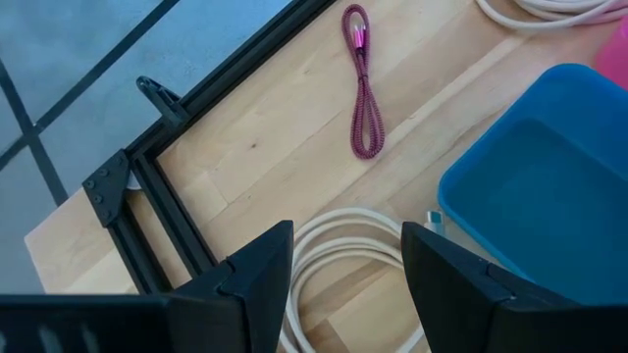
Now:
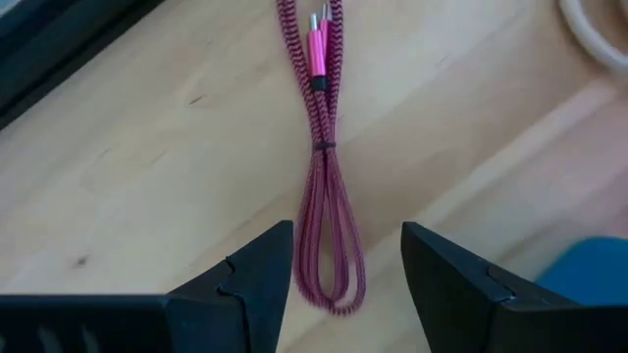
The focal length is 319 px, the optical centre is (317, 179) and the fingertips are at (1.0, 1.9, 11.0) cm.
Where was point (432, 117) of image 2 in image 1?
[418, 65]
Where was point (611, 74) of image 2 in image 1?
[516, 32]
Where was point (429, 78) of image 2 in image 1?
[414, 48]
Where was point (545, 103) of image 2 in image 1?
[480, 51]
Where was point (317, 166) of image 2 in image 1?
[360, 87]
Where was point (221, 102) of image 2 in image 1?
[317, 70]
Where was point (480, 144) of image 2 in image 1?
[446, 75]
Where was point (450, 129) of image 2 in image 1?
[429, 70]
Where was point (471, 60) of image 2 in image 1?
[435, 38]
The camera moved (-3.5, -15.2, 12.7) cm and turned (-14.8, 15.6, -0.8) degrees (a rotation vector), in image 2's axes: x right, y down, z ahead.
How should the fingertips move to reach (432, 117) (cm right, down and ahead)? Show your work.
Same point in image 1: (418, 65)
Lens distortion: small
Without the rotation = (418, 65) rotated by (14.8, -15.6, 0.8) degrees = (337, -30)
Parallax in y = -30 − 117 = -147 px
Pixels from centre = -30 − 179 = -209 px
Depth = (focal length × move down − pixels from centre × move ahead) ÷ parallax = (319 × (-15.2) − (-209) × 12.7) ÷ (-147) = (-4848.8 − (-2654.3)) ÷ (-147) = -2194.5 ÷ (-147) = 14.9 cm
Right of the camera = (x − centre x) × depth ÷ focal length = (432 − 317) × 14.9 ÷ 319 = 5.4 cm
Down from the camera = (y − centre y) × depth ÷ focal length = (117 − 179) × 14.9 ÷ 319 = -2.9 cm
Offset = (right, down, depth) − fingertips = (5.4, -2.9, 14.9) − (1.0, 1.9, 11.0) = (4.4, -4.8, 3.9) cm
Is that point where the fingertips would close? no
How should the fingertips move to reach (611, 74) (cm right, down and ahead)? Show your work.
Same point in image 1: (516, 32)
Lens distortion: small
Without the rotation = (516, 32) rotated by (14.8, -15.6, 0.8) degrees = (434, -53)
Parallax in x = 434 − 611 = -177 px
Pixels from centre = 434 − 317 = 117 px
Depth = (focal length × move right − pixels from centre × move ahead) ÷ parallax = (319 × (-3.5) − 117 × 12.7) ÷ (-177) = (-1116.5 − 1485.9) ÷ (-177) = -2602.4 ÷ (-177) = 14.7 cm
Right of the camera ≈ 13.8 cm
Down from the camera ≈ -4.9 cm
Offset = (right, down, depth) − fingertips = (13.8, -4.9, 14.7) − (1.0, 1.9, 11.0) = (12.8, -6.8, 3.7) cm
Is that point where the fingertips would close? no
